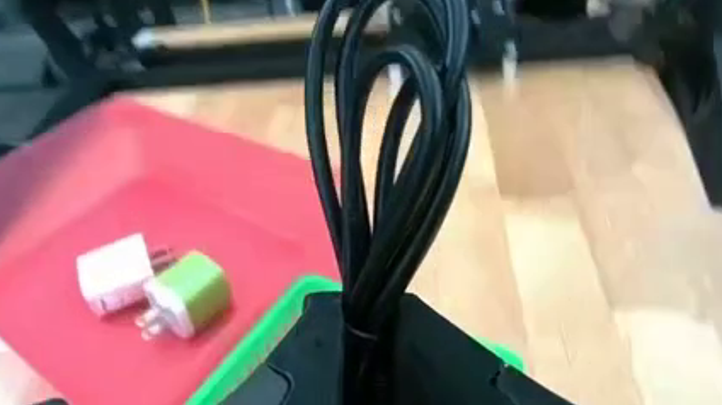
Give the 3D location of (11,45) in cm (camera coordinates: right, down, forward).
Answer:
(-208.8, -94.4, 313.1)

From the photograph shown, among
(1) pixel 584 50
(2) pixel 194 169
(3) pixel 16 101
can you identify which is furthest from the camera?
(3) pixel 16 101

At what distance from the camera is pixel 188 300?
30.1 centimetres

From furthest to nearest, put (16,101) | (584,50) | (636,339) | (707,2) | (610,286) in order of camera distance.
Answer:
1. (16,101)
2. (584,50)
3. (610,286)
4. (636,339)
5. (707,2)

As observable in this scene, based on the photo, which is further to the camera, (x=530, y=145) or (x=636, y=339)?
(x=530, y=145)

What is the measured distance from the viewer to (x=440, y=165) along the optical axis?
88mm

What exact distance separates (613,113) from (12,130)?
8.341ft

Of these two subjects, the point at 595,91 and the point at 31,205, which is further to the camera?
the point at 595,91

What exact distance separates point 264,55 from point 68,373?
0.387 m

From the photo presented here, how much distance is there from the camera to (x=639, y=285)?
32.4cm

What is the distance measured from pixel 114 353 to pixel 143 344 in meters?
0.018

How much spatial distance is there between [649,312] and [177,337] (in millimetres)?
265

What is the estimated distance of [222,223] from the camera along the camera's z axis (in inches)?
15.59

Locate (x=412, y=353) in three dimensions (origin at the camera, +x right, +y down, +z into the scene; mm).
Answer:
(8, 23, 83)

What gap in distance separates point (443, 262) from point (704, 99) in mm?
169

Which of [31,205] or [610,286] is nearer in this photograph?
[610,286]

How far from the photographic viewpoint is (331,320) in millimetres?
90

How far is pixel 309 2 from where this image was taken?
0.854 meters

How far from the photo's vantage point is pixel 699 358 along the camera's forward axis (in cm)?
28.4

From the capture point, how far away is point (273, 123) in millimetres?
507

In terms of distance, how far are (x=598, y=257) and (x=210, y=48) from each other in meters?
0.462

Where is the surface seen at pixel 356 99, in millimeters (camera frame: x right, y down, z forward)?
(-1, -17, 94)

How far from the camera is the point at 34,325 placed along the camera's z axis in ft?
1.091
